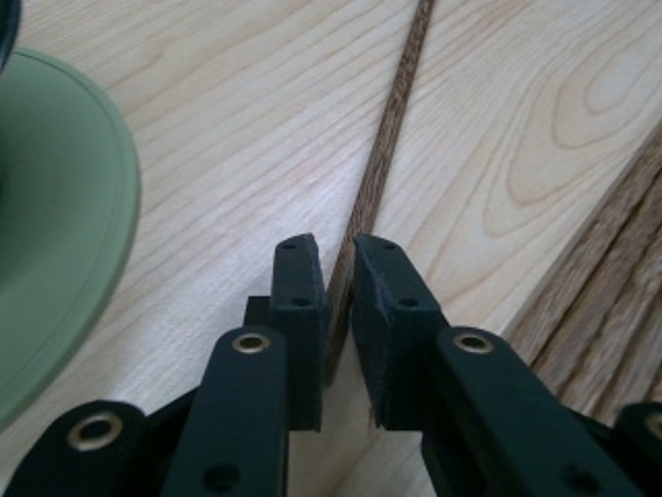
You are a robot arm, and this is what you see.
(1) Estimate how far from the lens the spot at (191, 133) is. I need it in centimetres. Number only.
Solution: 14.1
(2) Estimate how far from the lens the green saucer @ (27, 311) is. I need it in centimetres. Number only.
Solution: 10.2
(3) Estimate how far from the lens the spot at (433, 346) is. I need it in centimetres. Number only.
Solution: 7.1
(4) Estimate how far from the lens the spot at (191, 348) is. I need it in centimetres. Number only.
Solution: 10.5
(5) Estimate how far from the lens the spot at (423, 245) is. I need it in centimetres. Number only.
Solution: 12.6
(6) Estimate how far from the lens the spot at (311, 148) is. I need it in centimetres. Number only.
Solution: 14.1
